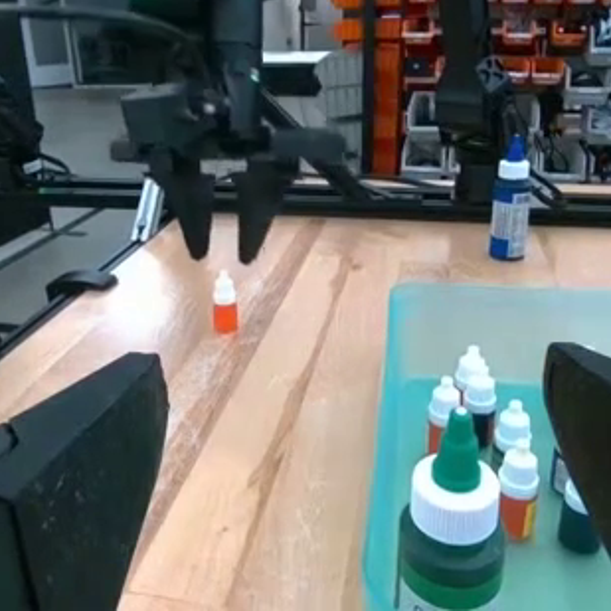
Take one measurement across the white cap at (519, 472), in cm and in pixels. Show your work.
Actual span ~ 2.5 cm
Opposite edges: (519, 441), (519, 499)
Span in the image = 499 - 441 = 58 px
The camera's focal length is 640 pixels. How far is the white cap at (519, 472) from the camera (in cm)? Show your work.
Depth = focal length * actual span / span in the image = 640 * 2.5 / 58 = 27.6 cm
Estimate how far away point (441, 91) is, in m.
0.686
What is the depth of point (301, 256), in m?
0.651
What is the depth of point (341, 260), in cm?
63.6
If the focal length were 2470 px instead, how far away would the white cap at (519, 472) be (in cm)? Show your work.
Depth = focal length * actual span / span in the image = 2470 * 2.5 / 58 = 106.5 cm
